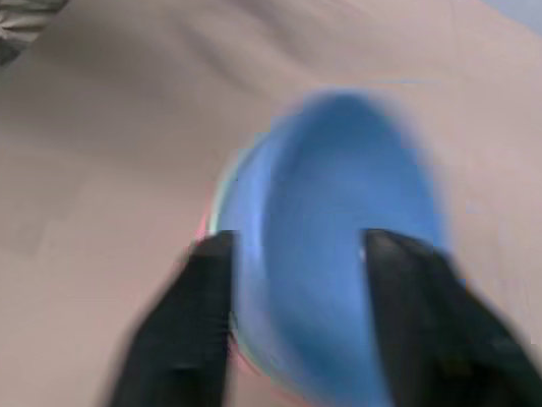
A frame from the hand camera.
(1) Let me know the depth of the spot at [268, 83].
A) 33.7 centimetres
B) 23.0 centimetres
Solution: A) 33.7 centimetres
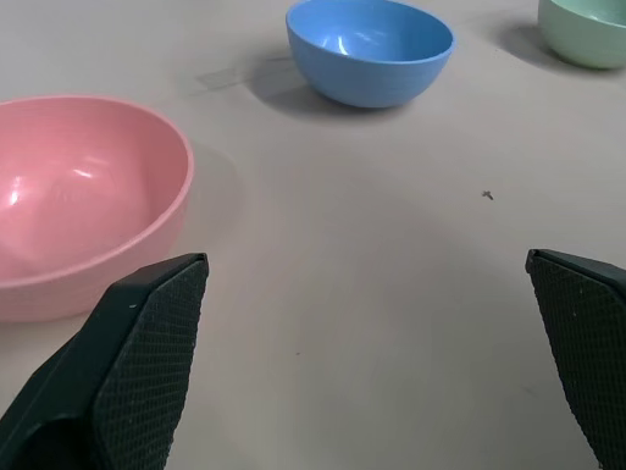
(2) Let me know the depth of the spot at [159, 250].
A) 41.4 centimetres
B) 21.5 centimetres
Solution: B) 21.5 centimetres
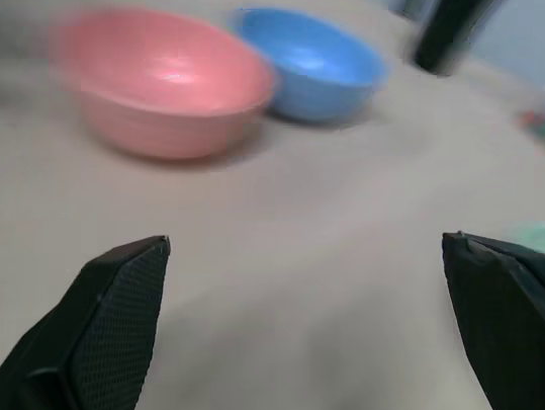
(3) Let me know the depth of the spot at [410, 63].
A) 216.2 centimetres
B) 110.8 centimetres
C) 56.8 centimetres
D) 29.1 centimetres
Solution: C) 56.8 centimetres
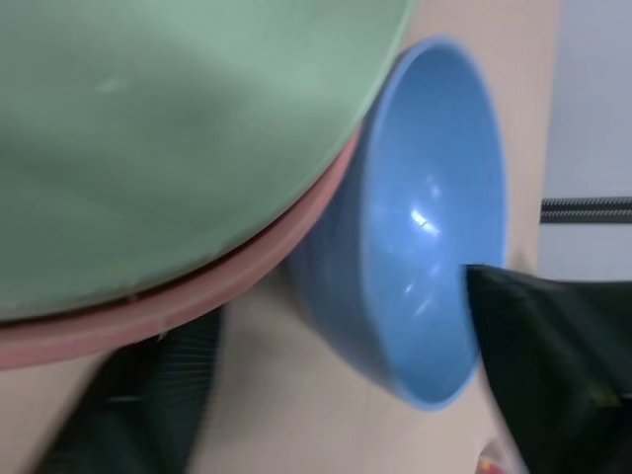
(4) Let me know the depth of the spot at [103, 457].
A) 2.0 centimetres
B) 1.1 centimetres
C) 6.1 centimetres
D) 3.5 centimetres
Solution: C) 6.1 centimetres
